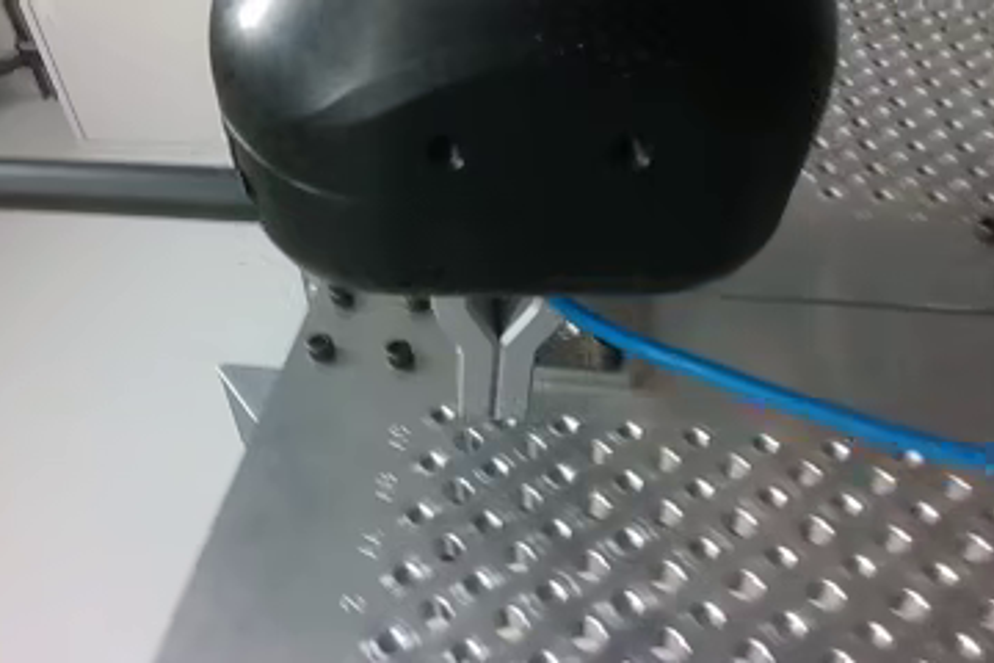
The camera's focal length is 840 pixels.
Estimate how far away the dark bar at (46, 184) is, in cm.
46.5
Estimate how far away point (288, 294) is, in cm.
139.6
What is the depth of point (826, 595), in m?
0.220
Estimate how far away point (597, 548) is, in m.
0.235
